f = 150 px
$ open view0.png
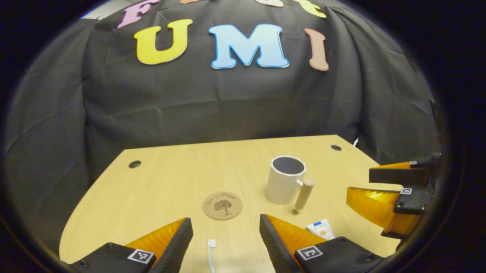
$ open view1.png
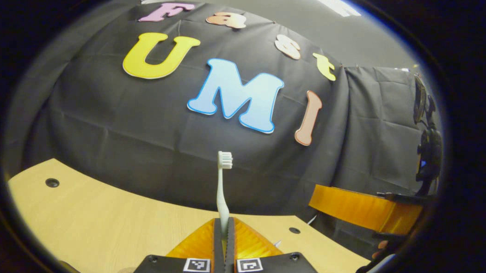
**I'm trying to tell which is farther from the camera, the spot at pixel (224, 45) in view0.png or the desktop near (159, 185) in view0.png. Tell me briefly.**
That would be the spot at pixel (224, 45) in view0.png.

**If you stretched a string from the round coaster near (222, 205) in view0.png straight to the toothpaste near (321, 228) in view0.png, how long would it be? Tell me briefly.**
Estimated: 242 mm.

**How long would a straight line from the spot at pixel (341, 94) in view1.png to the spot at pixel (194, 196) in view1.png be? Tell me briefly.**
I get 1345 mm.

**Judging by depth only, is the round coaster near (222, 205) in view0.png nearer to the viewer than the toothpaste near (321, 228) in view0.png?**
No

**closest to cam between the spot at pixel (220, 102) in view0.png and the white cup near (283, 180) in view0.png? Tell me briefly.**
Looks like the white cup near (283, 180) in view0.png.

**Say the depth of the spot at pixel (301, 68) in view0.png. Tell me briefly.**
741 mm.

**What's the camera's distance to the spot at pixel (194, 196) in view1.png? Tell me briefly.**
Somewhere near 626 mm.

